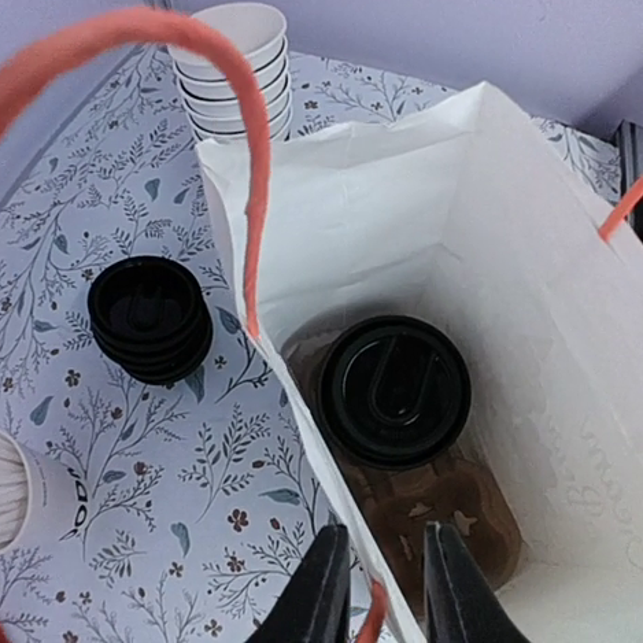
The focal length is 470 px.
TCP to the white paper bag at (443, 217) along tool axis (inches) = 6.6
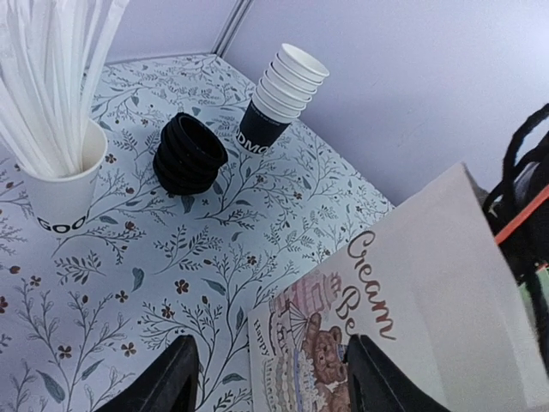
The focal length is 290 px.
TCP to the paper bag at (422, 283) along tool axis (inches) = 2.2
